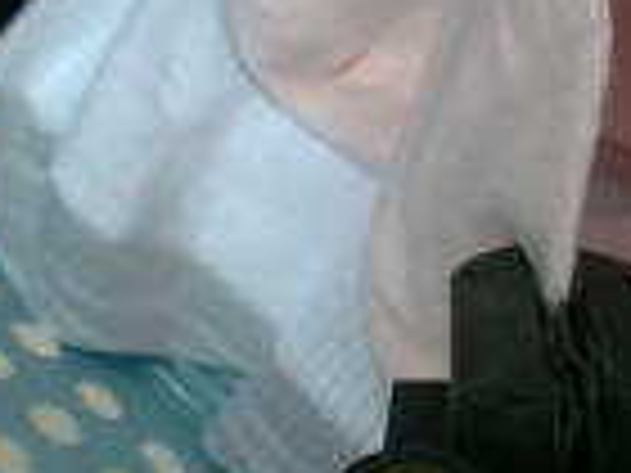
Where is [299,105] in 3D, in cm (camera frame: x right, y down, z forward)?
(-0.2, -2.3, 17.7)

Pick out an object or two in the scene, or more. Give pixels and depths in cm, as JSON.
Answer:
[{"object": "white cloth", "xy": [160, 213], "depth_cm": 18.0}]

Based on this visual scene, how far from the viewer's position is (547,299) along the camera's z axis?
0.101m

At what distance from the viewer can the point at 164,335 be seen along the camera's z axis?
0.185 meters

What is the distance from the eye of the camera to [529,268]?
107mm

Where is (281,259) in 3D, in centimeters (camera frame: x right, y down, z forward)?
(-0.5, 0.4, 18.1)

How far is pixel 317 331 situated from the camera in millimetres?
179

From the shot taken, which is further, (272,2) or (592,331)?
(272,2)

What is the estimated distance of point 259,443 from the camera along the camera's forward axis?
18.0cm

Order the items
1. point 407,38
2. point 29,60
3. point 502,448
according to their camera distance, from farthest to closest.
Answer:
point 29,60
point 407,38
point 502,448

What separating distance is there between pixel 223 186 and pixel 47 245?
0.032 m

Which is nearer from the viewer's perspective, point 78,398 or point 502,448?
point 502,448

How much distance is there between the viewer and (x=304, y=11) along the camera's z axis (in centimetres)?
16.3

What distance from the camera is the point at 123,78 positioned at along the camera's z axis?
177mm

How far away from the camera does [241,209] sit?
0.182 m

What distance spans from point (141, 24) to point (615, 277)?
0.343 feet

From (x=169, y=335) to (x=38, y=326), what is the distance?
0.022 m
